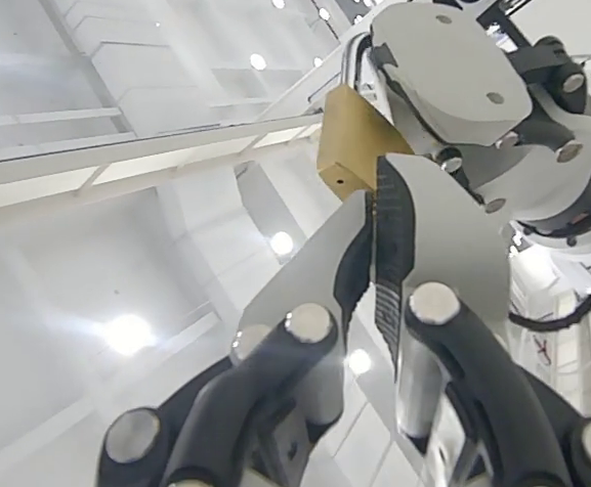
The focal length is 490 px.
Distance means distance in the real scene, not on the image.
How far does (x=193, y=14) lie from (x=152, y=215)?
8.177 feet

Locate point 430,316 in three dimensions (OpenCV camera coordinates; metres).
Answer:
(0.024, 0.012, 0.082)

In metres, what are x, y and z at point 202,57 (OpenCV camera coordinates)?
(-0.892, -1.871, 4.926)

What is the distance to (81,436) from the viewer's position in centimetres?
292.9

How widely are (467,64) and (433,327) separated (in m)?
0.108

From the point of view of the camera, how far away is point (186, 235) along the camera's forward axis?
3.917 metres

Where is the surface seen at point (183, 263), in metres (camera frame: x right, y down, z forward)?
(-0.804, 0.154, 3.923)

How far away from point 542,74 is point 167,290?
3638 mm

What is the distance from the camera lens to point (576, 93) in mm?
173

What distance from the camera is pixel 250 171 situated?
16.029 ft

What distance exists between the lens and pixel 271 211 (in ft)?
16.067

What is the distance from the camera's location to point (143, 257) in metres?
3.629

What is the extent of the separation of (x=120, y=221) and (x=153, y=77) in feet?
4.300

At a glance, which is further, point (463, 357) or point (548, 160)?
point (548, 160)

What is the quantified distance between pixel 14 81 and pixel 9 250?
4.162 feet

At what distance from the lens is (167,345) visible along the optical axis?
3494 millimetres

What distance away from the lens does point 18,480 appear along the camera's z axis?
8.700 ft

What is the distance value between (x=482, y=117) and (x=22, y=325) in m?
3.227

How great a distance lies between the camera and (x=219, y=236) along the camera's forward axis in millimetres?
4112
